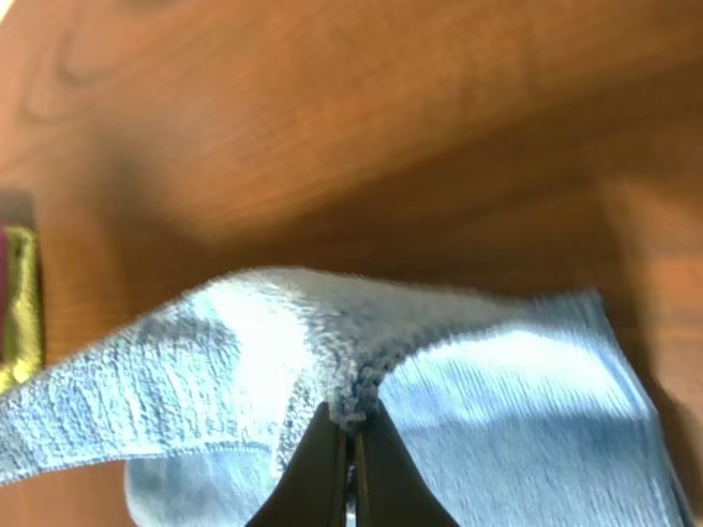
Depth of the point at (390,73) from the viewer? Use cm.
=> 18.9cm
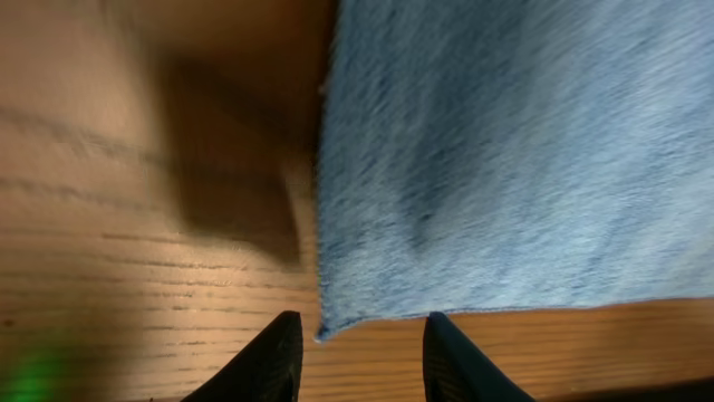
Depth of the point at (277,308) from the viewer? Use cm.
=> 11.5cm
